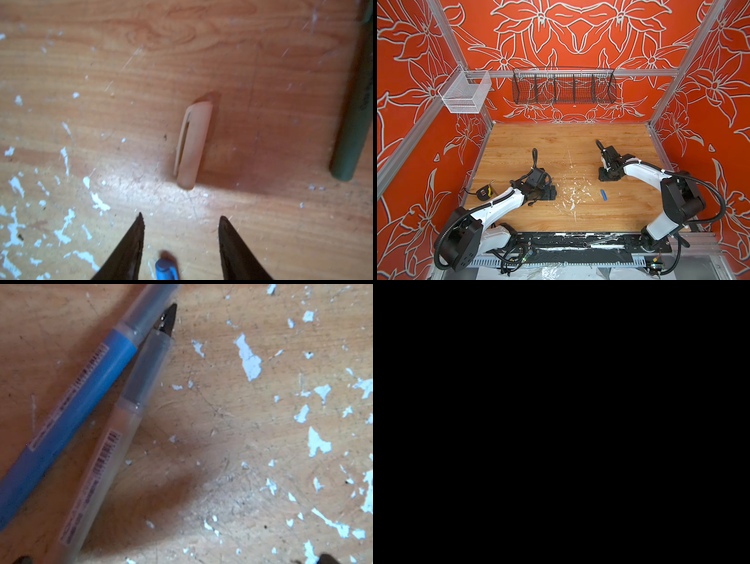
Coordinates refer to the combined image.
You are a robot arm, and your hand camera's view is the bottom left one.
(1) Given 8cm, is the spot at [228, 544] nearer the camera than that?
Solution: No
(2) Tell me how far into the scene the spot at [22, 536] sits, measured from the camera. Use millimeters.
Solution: 111mm
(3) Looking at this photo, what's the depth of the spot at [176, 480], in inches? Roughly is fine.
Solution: 5in
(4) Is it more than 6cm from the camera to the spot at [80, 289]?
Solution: Yes
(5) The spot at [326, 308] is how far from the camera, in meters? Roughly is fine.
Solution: 0.14m
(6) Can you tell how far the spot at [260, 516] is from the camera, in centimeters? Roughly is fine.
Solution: 15cm
